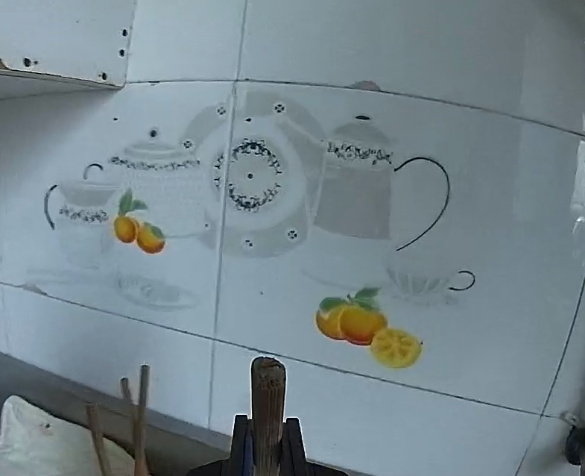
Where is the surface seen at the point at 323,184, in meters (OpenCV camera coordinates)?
(0.027, -0.047, 0.398)

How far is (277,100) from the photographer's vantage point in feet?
1.305

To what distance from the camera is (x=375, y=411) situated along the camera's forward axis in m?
0.412

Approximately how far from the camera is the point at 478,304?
1.223ft

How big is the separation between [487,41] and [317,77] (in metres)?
0.151

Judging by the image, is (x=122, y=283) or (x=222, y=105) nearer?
(x=222, y=105)

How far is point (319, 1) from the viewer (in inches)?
14.71

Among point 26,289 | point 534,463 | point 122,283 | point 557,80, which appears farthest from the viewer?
point 26,289

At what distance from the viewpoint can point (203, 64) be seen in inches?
16.19

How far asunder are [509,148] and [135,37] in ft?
1.212

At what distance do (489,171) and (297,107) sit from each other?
0.563 feet

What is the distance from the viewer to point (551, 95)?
1.083 feet

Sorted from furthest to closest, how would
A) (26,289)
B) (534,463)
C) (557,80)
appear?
(26,289), (534,463), (557,80)

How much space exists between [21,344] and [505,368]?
59.4cm

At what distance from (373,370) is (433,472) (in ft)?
0.424

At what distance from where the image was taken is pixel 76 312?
0.499m

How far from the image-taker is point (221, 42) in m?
0.403

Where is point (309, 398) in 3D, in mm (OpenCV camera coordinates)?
(18, 155, 430)

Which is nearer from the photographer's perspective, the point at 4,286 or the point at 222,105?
the point at 222,105

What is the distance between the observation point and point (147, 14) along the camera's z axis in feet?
1.374

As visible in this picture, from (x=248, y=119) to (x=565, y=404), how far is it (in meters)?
0.394

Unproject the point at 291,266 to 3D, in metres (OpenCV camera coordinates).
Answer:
(-0.001, 0.026, 0.416)

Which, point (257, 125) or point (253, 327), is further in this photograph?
point (253, 327)
